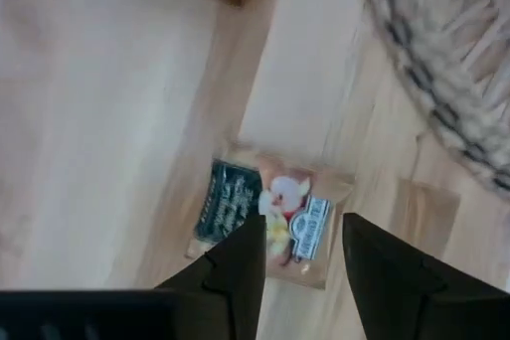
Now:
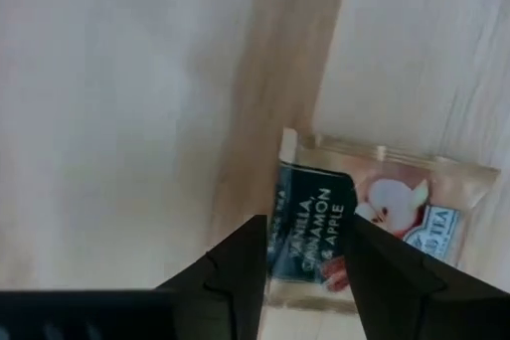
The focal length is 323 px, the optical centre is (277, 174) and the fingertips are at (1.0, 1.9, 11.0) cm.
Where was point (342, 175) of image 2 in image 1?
[253, 171]
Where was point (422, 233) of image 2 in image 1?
[305, 215]
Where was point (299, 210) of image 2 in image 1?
[223, 192]
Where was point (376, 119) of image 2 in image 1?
[279, 137]
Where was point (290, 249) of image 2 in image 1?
[216, 219]
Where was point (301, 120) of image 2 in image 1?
[231, 132]
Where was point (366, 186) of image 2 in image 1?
[269, 179]
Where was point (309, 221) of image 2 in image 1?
[229, 200]
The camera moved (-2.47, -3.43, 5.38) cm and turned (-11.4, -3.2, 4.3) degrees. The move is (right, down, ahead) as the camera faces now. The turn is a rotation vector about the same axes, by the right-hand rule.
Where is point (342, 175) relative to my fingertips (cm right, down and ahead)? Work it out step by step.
In image 1: (253, 171)
Lens distortion: small
Corrected for the turn = (253, 171) rotated by (11.4, 3.2, -4.3) degrees = (268, 107)
Parallax in x = 268 − 342 = -74 px
Pixels from centre = 268 − 277 = -9 px
Depth = (focal length × move right − pixels from centre × move ahead) / parallax = (323 × (-2.47) − (-9) × 5.38) / (-74) = (-797.81 − (-48.42)) / (-74) = -749.39 / (-74) = 10.1 cm
Right of the camera = (x − centre x) × depth / focal length = (342 − 277) × 10.1 / 323 = 2.0 cm
Down from the camera = (y − centre y) × depth / focal length = (175 − 174) × 10.1 / 323 = 0.0 cm
Offset = (right, down, depth) − fingertips = (2.0, 0.0, 10.1) − (1.0, 1.9, 11.0) = (1.0, -1.9, -0.9) cm
Between the fingers? no
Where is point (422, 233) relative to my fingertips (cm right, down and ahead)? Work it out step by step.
In image 1: (305, 215)
Lens distortion: small
Corrected for the turn = (305, 215) rotated by (11.4, 3.2, -4.3) degrees = (324, 148)
Parallax in x = 324 − 422 = -98 px
Pixels from centre = 324 − 277 = 47 px
Depth = (focal length × move right − pixels from centre × move ahead) / parallax = (323 × (-2.47) − 47 × 5.38) / (-98) = (-797.81 − 252.86) / (-98) = -1050.67 / (-98) = 10.7 cm
Right of the camera = (x − centre x) × depth / focal length = (422 − 277) × 10.7 / 323 = 4.8 cm
Down from the camera = (y − centre y) × depth / focal length = (233 − 174) × 10.7 / 323 = 2.0 cm
Offset = (right, down, depth) − fingertips = (4.8, 2.0, 10.7) − (1.0, 1.9, 11.0) = (3.8, 0.1, -0.3) cm
Between the fingers? maybe
